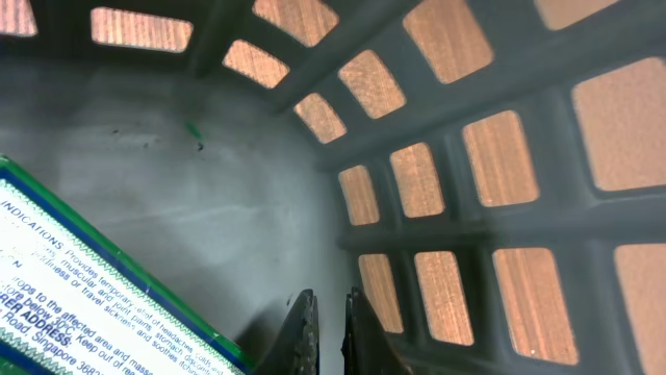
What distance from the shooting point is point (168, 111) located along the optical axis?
10.0 centimetres

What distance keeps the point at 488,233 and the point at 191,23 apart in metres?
0.085

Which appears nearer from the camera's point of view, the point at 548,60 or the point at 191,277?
the point at 548,60

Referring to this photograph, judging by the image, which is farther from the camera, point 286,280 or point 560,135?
point 286,280

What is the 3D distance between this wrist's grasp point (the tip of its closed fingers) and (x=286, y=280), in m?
0.025

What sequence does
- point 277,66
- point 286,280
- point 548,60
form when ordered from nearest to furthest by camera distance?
point 548,60
point 277,66
point 286,280

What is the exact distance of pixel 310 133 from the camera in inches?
4.37

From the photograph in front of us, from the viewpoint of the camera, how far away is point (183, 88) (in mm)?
99

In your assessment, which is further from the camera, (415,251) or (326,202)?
(326,202)

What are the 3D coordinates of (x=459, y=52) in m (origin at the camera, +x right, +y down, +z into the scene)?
(0.027, -0.029, 0.071)

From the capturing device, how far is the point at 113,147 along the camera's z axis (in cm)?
9.3

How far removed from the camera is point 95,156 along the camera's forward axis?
0.297 feet

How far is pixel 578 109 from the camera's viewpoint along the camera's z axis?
6.1 cm

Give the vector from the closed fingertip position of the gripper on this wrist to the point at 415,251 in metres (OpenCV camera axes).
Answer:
(0.024, -0.016, -0.001)

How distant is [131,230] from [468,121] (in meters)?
0.092

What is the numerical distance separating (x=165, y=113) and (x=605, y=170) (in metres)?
0.108

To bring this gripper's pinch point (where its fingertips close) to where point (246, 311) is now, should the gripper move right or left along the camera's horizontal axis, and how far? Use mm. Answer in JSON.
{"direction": "left", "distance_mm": 27}

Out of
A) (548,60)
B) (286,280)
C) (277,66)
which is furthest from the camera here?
(286,280)

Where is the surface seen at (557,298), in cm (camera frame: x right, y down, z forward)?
(4.6, 2.3, 6.9)

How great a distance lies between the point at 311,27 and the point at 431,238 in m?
0.061

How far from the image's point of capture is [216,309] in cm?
10.2

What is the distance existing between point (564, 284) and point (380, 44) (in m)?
0.065

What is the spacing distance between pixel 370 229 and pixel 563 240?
0.052m

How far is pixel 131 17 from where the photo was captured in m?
0.074

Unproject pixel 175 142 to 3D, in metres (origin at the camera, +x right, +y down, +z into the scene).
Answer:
(-0.048, -0.014, 0.102)

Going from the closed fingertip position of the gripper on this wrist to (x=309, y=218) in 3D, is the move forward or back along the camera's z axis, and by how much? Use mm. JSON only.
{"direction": "forward", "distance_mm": 22}

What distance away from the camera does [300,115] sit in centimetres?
10.7
